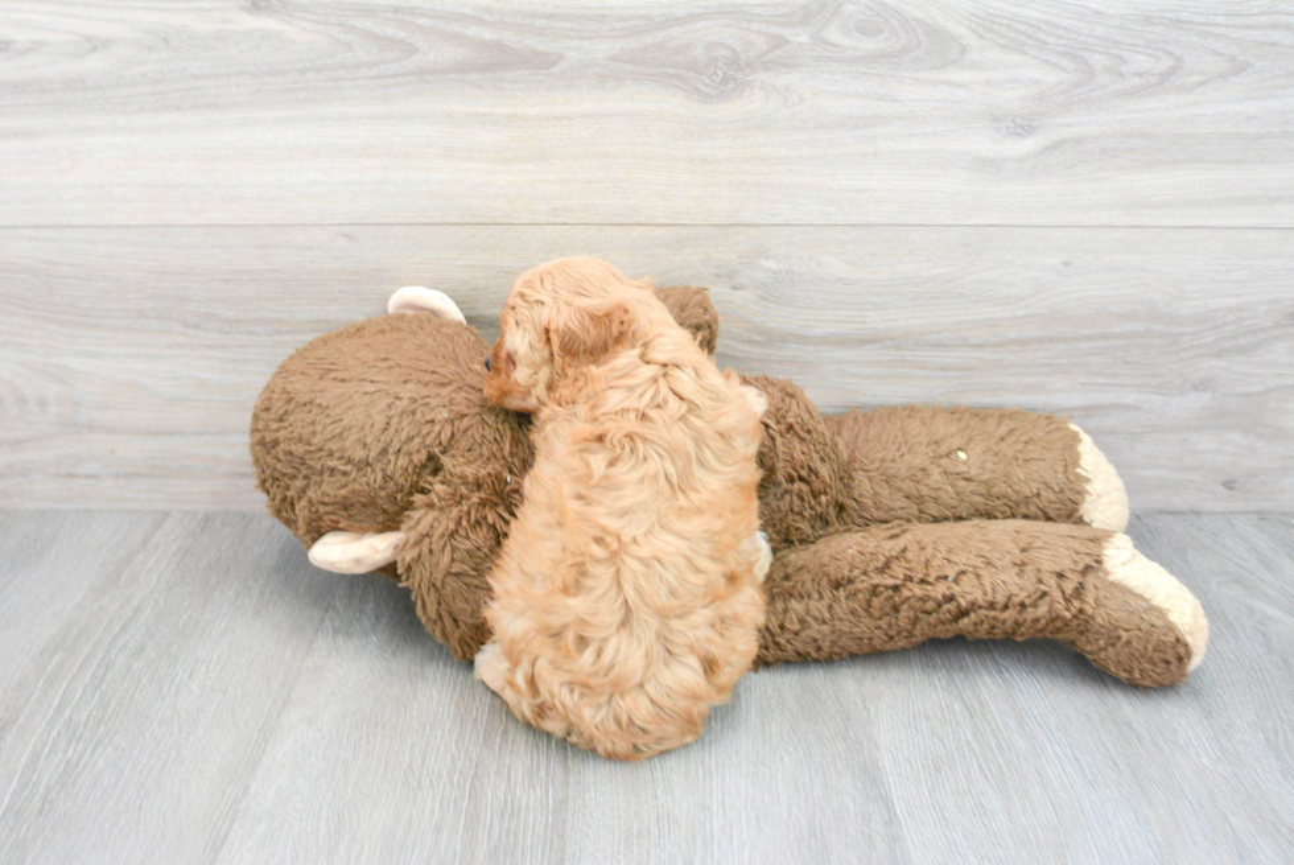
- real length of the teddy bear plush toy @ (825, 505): 553 millimetres
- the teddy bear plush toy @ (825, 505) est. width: 214 millimetres
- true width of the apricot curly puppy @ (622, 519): 123 millimetres
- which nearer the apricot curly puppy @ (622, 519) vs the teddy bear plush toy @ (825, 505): The apricot curly puppy
